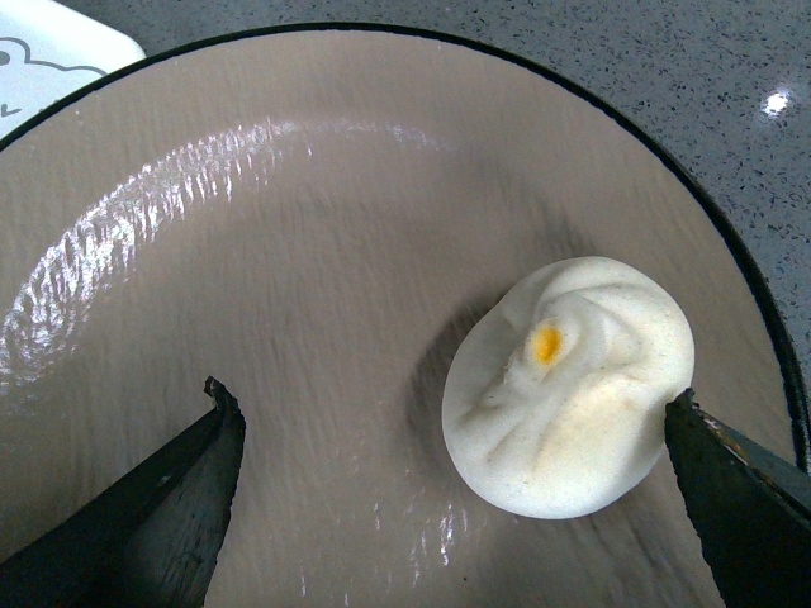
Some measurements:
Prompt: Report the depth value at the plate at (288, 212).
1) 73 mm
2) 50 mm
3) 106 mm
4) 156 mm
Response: 4)

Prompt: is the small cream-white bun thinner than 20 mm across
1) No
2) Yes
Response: 1)

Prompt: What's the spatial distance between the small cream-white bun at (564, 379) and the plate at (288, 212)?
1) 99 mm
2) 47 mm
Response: 1)

